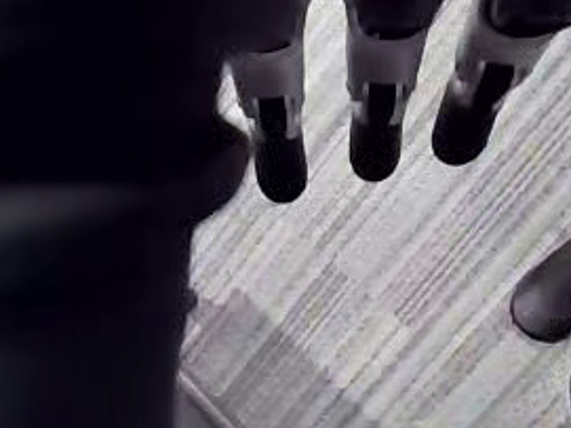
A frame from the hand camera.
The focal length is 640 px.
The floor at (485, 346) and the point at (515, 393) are 49 millimeters apart.
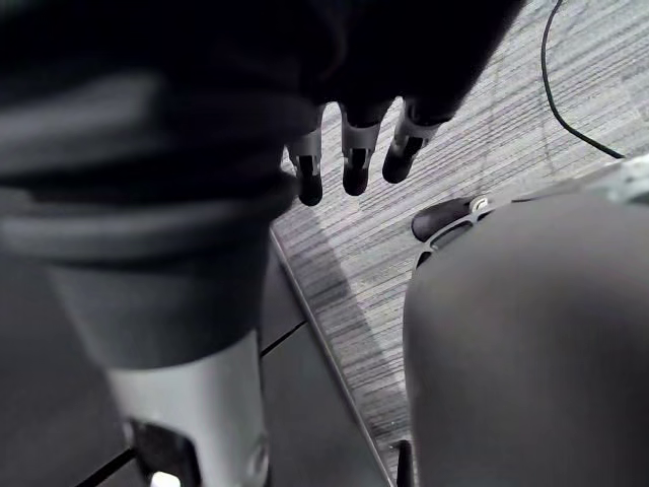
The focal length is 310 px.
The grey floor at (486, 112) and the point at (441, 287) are 521 millimeters apart.
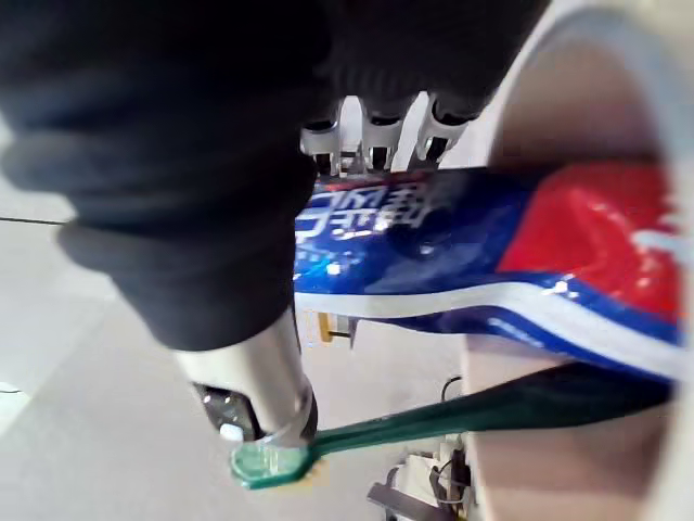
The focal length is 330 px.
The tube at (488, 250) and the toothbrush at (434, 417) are 61 millimeters apart.
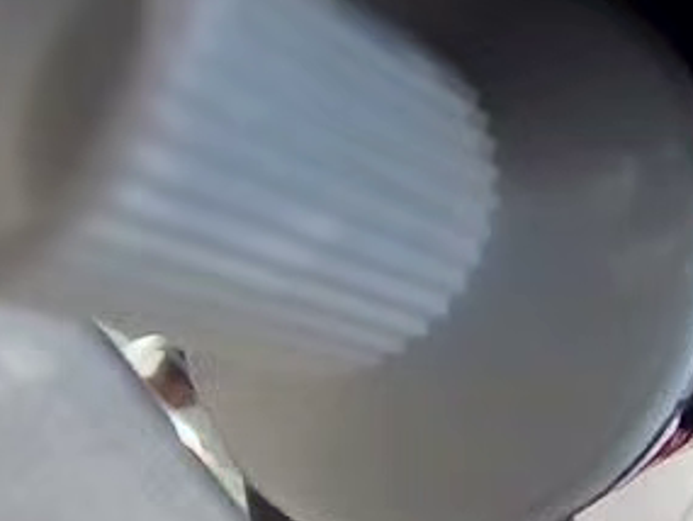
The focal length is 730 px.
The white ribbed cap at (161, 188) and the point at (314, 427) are 32 millimeters apart.
